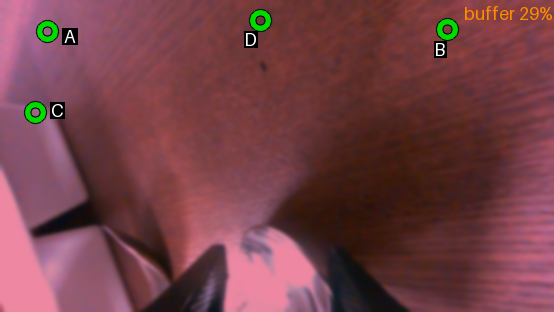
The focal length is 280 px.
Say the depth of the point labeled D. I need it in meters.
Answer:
0.093 m
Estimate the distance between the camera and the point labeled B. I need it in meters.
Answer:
0.064 m
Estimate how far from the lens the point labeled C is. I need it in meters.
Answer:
0.211 m
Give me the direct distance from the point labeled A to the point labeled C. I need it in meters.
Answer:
0.060 m
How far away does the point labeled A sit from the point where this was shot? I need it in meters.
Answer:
0.203 m
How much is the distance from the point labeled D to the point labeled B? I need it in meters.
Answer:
0.055 m
